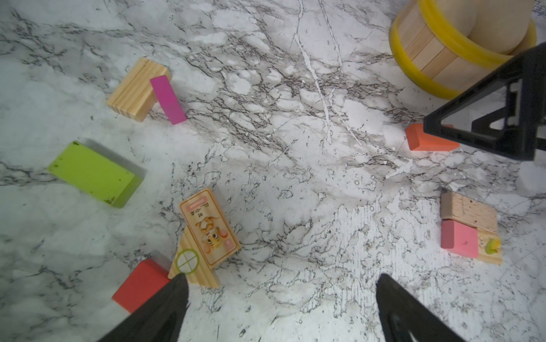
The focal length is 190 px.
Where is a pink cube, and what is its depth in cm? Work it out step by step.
Position in the image: (459, 235)
Edges: (455, 253), (465, 224)
Span in the image = sqrt((465 - 455)^2 + (253 - 224)^2) = 31 px
Actual span ≈ 3.3 cm
Depth = focal length * actual span / span in the image = 190 * 3.3 / 31 = 20.2 cm
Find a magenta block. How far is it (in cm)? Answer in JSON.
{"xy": [167, 99], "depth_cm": 17.5}
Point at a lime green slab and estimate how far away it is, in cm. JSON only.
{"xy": [80, 166], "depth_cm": 16.1}
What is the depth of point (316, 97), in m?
0.241
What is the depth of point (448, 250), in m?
0.208
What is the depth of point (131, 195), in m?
0.175
